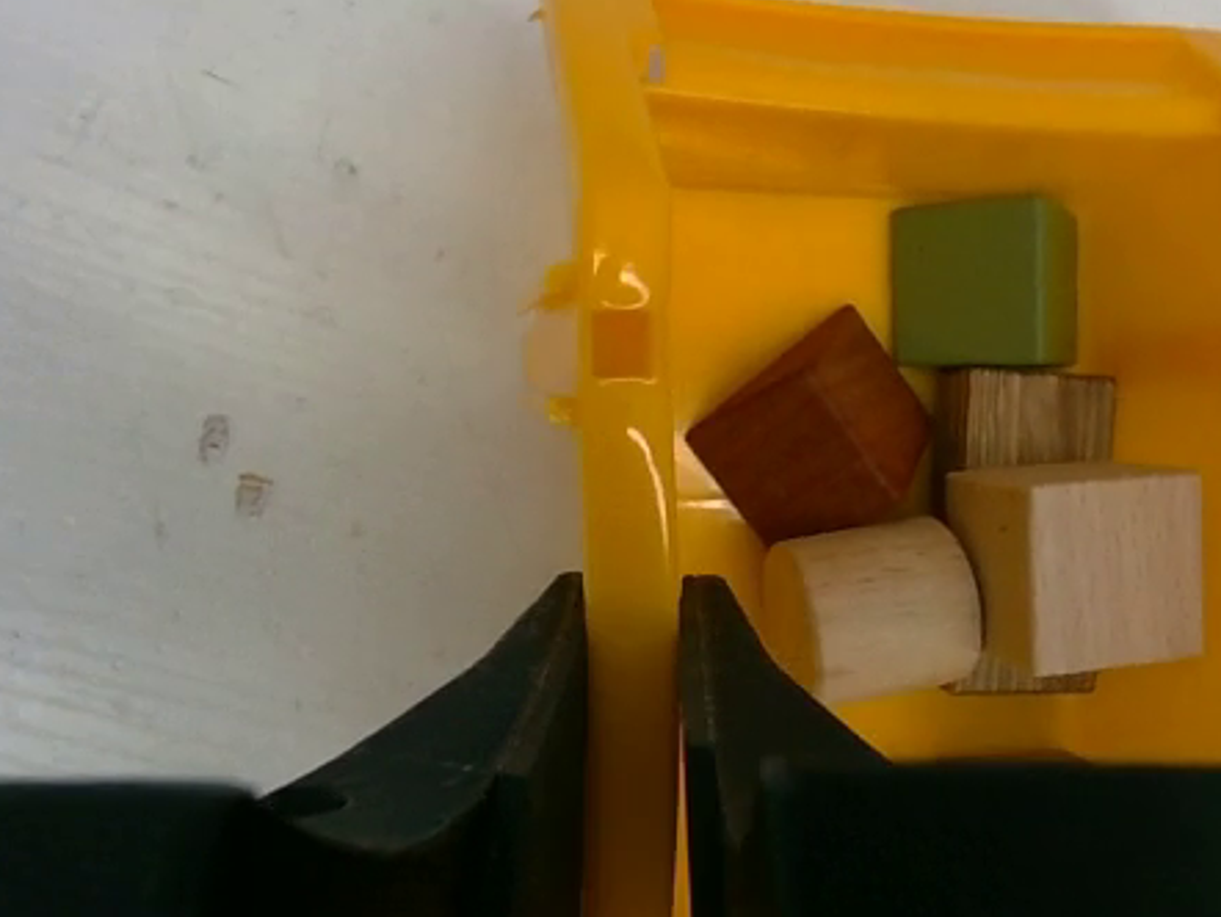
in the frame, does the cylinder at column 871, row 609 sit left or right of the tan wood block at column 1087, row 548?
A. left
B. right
A
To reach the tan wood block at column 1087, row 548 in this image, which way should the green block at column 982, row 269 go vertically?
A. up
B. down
B
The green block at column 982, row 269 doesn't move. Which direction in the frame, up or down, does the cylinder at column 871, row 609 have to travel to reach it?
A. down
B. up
B
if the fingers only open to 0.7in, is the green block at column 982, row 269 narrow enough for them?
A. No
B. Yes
A
